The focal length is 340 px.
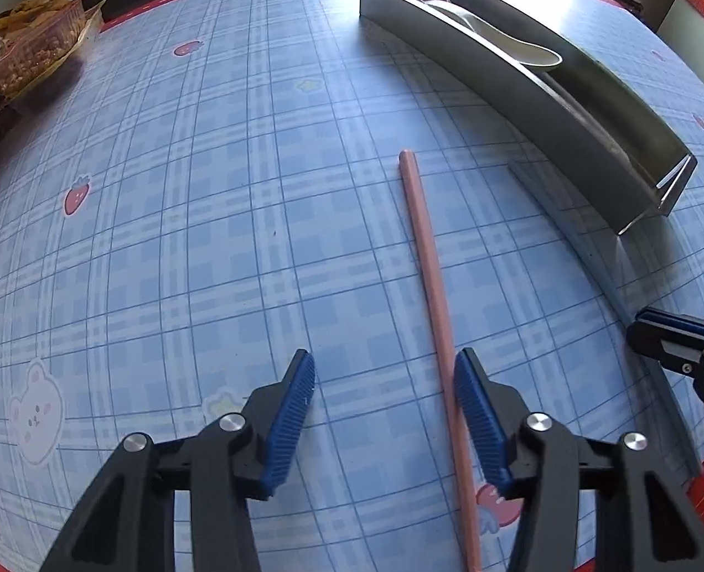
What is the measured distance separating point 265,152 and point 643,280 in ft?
0.736

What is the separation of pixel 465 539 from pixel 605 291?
0.447ft

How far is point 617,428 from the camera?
116mm

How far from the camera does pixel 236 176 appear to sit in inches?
6.53

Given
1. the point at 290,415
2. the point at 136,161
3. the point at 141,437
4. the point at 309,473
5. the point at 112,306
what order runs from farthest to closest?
the point at 136,161
the point at 112,306
the point at 309,473
the point at 290,415
the point at 141,437

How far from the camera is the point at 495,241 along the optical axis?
150 mm

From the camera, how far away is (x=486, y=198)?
0.159m

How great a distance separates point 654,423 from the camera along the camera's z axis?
0.114m

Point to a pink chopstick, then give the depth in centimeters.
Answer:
(431, 285), 13.9 centimeters

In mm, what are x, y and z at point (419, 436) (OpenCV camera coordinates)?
(25, 59, 122)

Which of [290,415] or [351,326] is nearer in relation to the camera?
[290,415]

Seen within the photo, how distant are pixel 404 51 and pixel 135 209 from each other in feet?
0.687

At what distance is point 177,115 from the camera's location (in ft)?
0.612

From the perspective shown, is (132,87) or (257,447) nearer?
(257,447)

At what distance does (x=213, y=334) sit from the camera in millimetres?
137

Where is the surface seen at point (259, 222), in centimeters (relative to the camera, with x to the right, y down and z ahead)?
(-4.4, -3.0, 15.6)

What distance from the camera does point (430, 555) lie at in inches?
4.07
